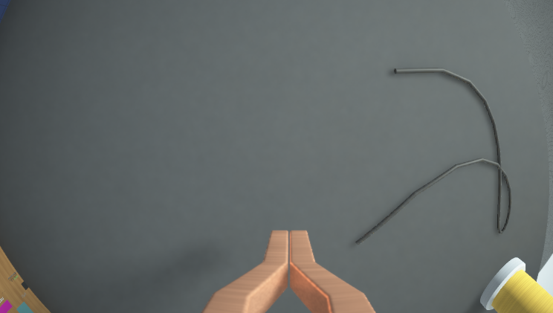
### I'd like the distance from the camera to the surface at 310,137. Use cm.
13.4

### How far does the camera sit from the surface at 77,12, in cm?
10.9

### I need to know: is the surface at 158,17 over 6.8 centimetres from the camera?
Yes.

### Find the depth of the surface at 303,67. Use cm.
12.4

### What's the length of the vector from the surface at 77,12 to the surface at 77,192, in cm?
15.7

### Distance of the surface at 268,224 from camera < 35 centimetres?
Yes.

